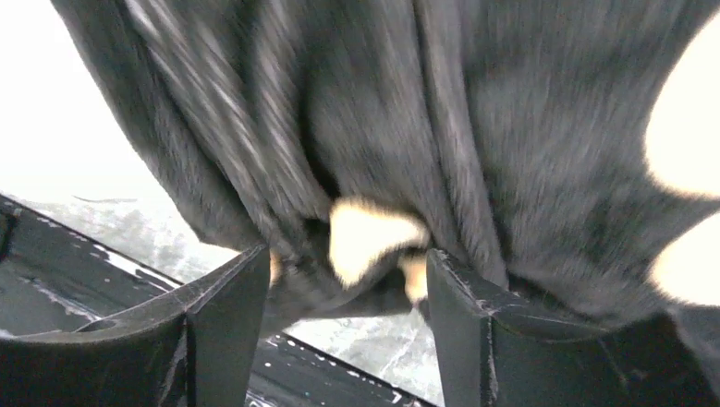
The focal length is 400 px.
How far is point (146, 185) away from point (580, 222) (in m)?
0.351

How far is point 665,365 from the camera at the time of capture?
0.036 m

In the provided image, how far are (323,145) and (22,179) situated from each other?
1.274 feet

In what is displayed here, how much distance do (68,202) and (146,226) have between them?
84 millimetres

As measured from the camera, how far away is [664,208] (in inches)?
6.67

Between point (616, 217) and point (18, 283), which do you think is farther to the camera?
point (18, 283)

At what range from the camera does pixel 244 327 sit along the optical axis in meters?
0.117

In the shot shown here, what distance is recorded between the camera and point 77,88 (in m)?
0.373

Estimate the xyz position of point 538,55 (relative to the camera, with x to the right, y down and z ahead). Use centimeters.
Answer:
(6.5, -5.4, 14.5)

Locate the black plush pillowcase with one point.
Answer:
[483, 122]

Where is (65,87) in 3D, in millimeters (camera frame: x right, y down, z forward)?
(-276, -109, 375)

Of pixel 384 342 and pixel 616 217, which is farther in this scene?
pixel 384 342

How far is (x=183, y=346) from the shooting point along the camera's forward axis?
7.9cm

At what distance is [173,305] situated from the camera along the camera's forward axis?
0.087m

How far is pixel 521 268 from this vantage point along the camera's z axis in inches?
7.26

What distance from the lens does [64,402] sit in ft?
0.173

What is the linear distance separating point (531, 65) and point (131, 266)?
0.372m
